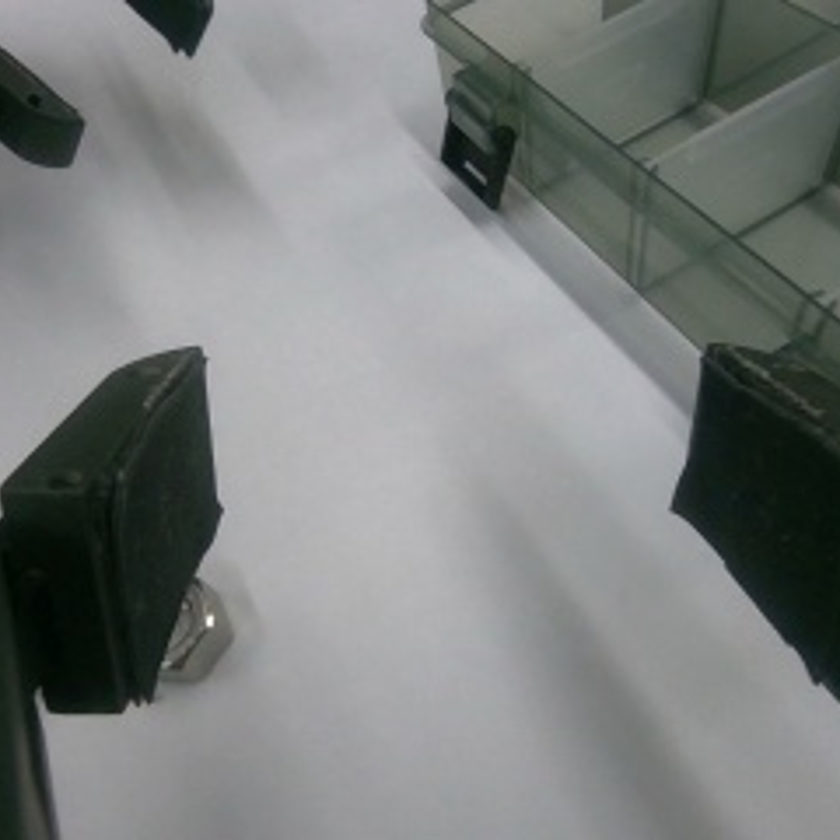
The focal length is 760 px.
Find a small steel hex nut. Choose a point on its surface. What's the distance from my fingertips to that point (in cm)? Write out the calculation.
Where the fingertips would meet: pixel (458, 464), depth ~ 11.2 cm
Small steel hex nut: pixel (201, 642), depth ~ 16.6 cm
Ahead = object depth - fingertip depth = 16.6 - 11.2 = 5.4 cm
Right of the fingertips ~ -5.2 cm
Down from the fingertips ~ 4.2 cm
Distance = sqrt(ahead**2 + right**2 + down**2) = sqrt(5.4**2 + (-5.2)**2 + 4.2**2) = 8.6 cm
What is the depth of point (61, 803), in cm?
15.7
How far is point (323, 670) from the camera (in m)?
0.16
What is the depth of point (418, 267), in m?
0.22
